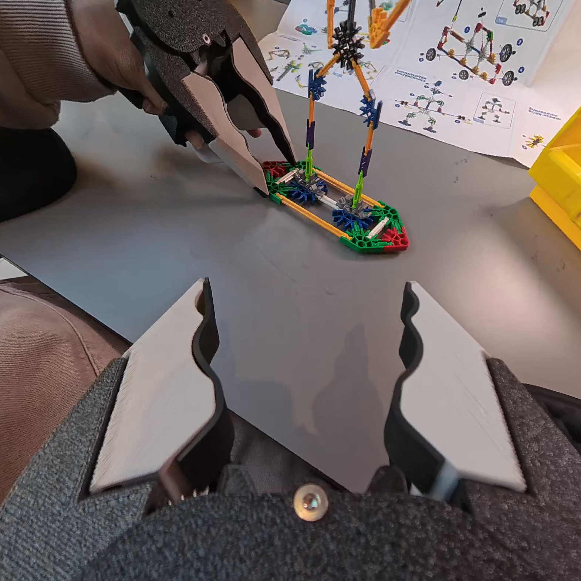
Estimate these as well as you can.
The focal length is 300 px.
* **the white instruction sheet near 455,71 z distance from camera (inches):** 17.0
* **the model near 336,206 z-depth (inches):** 10.9
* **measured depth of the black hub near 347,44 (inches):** 7.4
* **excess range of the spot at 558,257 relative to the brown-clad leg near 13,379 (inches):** 4.0
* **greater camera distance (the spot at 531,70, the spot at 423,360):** spot at 531,70
